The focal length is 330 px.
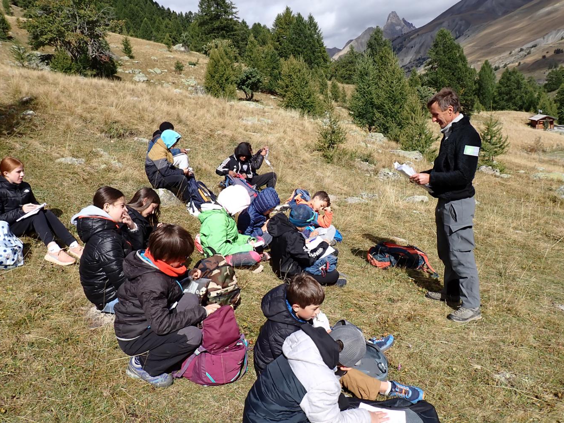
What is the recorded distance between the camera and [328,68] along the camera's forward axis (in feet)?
150

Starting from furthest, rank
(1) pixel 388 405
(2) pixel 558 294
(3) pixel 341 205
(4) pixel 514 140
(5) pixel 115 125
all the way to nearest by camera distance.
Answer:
(4) pixel 514 140 > (5) pixel 115 125 > (3) pixel 341 205 > (2) pixel 558 294 > (1) pixel 388 405

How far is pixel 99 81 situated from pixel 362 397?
14.6m

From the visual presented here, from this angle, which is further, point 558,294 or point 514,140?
point 514,140

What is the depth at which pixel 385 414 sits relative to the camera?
7.00 feet

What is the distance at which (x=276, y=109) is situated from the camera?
17.4 meters

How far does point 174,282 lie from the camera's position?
2.70 m

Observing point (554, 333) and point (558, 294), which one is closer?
point (554, 333)

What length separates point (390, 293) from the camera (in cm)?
418

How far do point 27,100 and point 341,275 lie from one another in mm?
9741

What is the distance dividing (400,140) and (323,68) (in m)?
33.4

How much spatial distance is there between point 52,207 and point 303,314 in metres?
4.86

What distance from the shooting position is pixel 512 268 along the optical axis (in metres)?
5.09

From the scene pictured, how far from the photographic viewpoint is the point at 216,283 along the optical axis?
11.3 feet

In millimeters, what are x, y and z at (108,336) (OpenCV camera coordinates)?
(-1616, 1165, 3079)

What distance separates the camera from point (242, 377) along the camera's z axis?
2.82 meters

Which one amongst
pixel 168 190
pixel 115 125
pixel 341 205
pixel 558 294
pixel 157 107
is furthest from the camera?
pixel 157 107

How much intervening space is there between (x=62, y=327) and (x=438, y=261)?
201 inches

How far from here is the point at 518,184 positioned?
37.8 ft

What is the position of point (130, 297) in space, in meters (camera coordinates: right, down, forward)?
(-1.19, 0.67, 2.60)

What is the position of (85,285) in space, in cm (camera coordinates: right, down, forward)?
(-189, 72, 319)

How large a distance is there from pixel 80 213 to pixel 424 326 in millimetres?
3768

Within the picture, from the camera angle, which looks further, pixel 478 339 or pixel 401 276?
pixel 401 276
